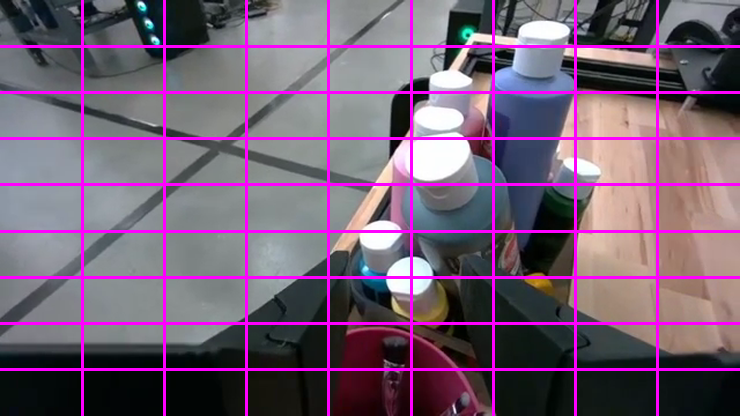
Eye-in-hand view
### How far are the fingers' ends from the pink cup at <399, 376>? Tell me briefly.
Close to 7.6 centimeters.

